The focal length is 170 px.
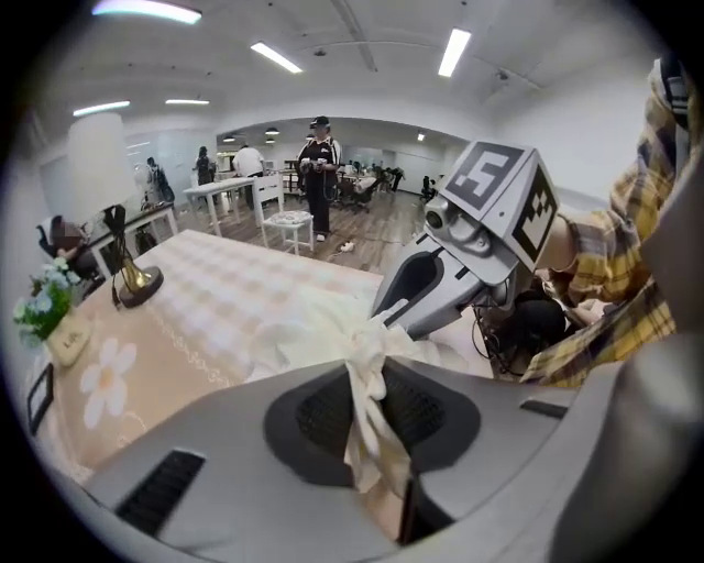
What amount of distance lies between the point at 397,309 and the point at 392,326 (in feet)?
0.083

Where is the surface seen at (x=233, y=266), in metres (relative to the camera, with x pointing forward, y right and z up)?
(0.328, -0.307, 0.020)

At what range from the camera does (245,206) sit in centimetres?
307.6

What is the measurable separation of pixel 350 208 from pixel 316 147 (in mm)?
1883

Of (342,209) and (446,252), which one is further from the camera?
(342,209)

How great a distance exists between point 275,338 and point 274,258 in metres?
0.253

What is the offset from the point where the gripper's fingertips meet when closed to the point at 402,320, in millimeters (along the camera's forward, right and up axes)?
(32, 25, 13)

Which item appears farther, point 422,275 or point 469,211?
point 422,275

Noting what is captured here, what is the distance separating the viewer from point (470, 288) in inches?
4.40

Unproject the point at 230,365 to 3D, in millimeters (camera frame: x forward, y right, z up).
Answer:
(167, -177, -120)

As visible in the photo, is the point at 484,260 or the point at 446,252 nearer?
the point at 484,260

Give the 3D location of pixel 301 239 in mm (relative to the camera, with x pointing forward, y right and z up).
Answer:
(2005, -801, 459)

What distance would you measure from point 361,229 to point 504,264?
260.5 cm

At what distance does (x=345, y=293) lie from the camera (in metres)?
0.317

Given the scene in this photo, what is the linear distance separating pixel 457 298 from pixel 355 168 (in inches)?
194.34

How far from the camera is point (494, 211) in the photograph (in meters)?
0.087

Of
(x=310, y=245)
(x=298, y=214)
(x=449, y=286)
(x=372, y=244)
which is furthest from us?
(x=372, y=244)

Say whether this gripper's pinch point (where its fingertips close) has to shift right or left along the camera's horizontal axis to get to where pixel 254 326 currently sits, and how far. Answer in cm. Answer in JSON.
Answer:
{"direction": "left", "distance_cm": 18.0}

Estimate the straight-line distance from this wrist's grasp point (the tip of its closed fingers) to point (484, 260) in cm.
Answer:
10.5

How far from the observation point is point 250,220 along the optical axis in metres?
2.442

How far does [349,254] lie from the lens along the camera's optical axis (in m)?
1.921

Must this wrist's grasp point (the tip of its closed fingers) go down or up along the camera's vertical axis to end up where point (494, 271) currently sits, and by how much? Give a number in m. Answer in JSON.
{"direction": "up", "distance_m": 0.056}

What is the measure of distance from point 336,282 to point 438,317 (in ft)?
0.795

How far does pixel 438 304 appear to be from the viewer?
125mm

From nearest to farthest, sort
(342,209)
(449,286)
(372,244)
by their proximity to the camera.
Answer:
1. (449,286)
2. (372,244)
3. (342,209)

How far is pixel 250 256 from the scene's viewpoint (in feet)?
1.205

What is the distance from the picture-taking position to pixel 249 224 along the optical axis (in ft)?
7.564
